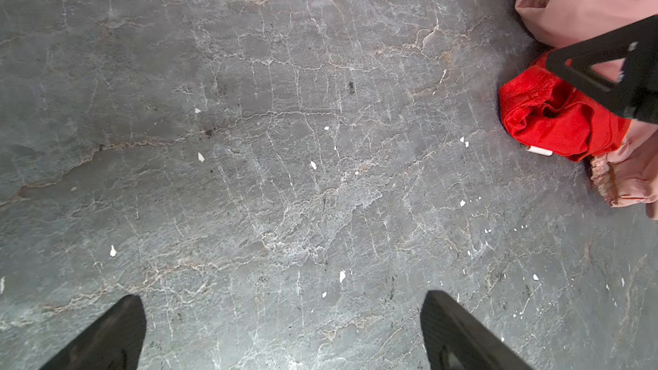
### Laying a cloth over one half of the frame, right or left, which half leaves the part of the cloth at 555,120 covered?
Right

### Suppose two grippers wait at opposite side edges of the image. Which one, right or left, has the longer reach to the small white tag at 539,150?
Left

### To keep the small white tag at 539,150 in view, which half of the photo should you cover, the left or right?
Left

